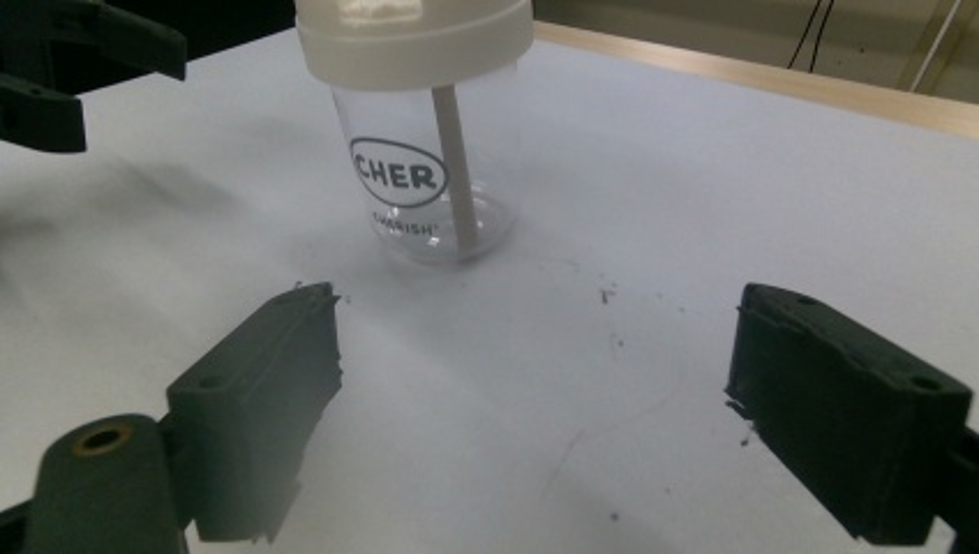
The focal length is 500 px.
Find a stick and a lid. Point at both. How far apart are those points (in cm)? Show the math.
Stick: pixel (444, 95), depth ~ 16.5 cm
Lid: pixel (382, 45), depth ~ 14.8 cm
Gap across the image ~ 1.9 cm
Depth gap = 16.5 - 14.8 = 1.7 cm
Total distance = sqrt(gap across the image**2 + depth gap**2) = sqrt(1.9**2 + 1.7**2) = 2.5 cm
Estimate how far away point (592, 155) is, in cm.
28.5
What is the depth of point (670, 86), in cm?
34.3
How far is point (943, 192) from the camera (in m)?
0.235
